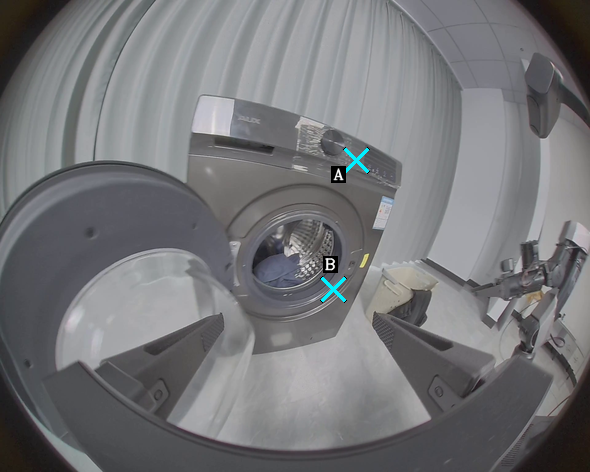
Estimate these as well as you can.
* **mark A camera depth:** 0.36 m
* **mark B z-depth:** 0.54 m
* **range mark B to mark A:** 0.42 m
